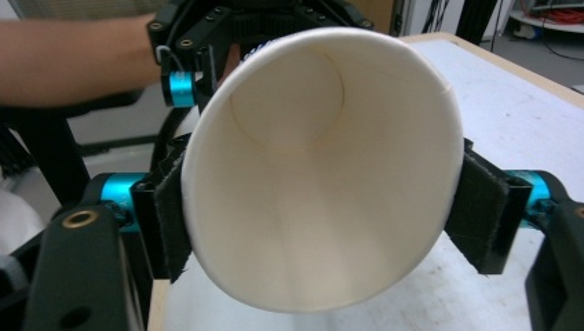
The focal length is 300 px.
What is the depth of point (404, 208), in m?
0.11
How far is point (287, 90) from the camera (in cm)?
16.2
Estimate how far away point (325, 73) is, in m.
0.15
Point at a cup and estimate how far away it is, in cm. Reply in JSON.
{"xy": [320, 166], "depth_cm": 16.3}
